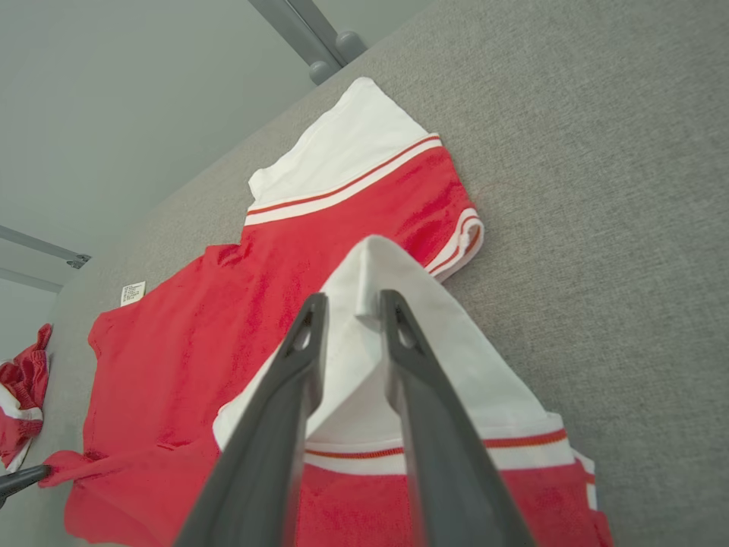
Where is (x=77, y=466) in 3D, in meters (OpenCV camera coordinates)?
(-0.248, 0.168, 0.304)

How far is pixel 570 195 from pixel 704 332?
72 mm

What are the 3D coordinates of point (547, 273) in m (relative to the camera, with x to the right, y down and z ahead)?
(0.079, 0.000, 0.167)

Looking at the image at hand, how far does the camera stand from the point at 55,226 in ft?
2.96

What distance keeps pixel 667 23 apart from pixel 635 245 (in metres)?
0.11

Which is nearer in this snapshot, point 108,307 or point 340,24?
point 108,307

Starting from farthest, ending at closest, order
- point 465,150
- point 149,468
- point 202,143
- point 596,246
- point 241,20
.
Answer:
point 202,143 → point 241,20 → point 149,468 → point 465,150 → point 596,246

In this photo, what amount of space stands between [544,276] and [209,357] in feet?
0.73

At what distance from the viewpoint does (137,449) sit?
0.28 meters

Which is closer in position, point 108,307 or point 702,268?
point 702,268

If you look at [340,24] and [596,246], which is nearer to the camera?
[596,246]

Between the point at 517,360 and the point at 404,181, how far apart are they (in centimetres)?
11.4

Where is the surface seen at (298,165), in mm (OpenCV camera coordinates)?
(-52, -84, 290)

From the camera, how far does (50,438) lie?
416 mm

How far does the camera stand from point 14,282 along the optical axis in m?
0.90

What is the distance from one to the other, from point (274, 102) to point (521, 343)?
2.093 feet

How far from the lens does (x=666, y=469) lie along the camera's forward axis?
12.8 centimetres

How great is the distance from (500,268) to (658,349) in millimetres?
65

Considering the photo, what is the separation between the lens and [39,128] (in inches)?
25.34

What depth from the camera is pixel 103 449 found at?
1.043 feet

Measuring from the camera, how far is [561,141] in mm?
181

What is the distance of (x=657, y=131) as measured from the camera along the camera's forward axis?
15.9 cm

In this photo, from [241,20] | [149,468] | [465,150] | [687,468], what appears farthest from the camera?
[241,20]
